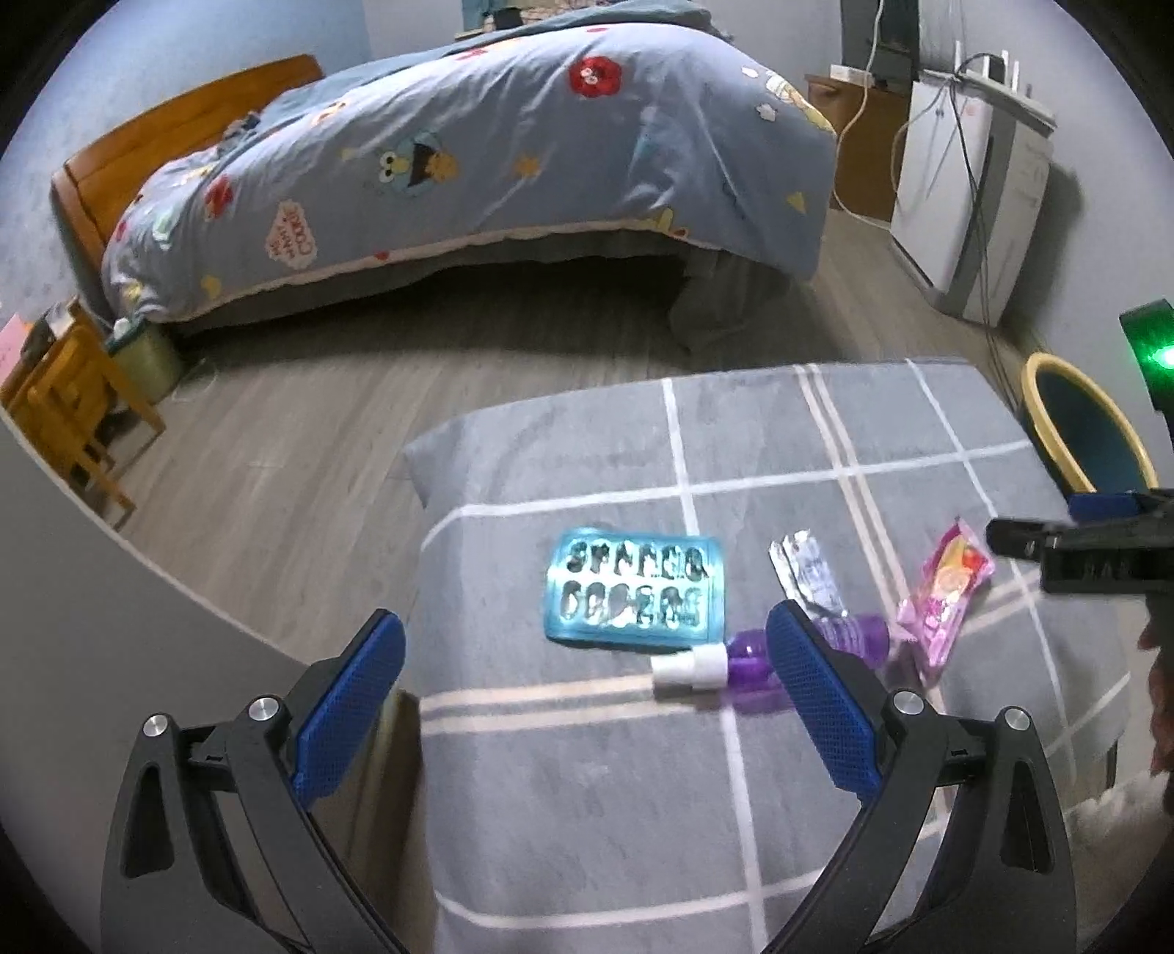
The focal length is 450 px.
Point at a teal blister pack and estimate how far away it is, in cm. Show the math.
Pixel: (625, 591)
Edges: (546, 583), (723, 597)
Size in pixels = √((723 - 546)² + (597 - 583)²) = 178 px
Actual size ≈ 9.8 cm
Distance = focal length × actual size / size in pixels = 450 × 9.8 / 178 = 24.8 cm
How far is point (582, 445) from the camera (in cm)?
31.4
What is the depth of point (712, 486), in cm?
28.7
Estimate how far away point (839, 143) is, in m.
0.99
